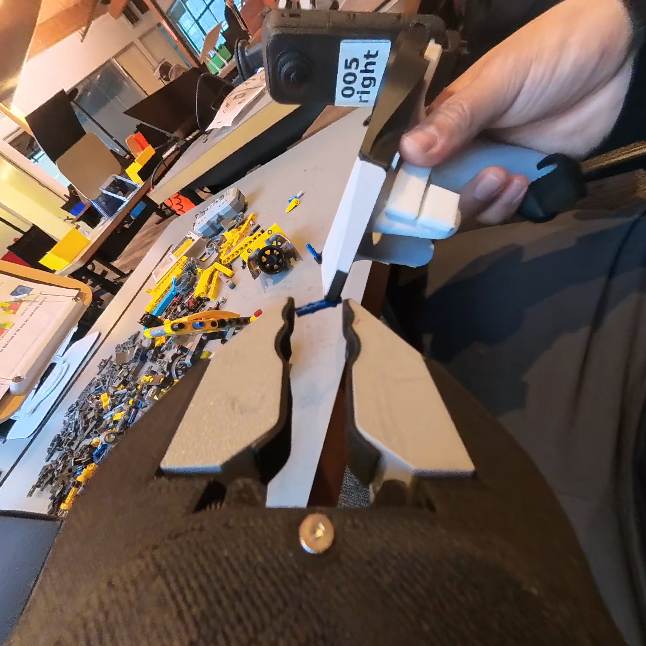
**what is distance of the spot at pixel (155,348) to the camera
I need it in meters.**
I'd say 0.392 meters.

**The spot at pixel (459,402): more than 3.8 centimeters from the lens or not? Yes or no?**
Yes.

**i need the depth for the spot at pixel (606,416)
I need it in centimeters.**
I'd say 18.4 centimeters.

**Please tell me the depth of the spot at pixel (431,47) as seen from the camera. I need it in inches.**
About 6.1 inches from the camera.

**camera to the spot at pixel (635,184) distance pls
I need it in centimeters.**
It's about 86.5 centimeters away.

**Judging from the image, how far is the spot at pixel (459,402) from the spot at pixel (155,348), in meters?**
Around 0.410 meters.

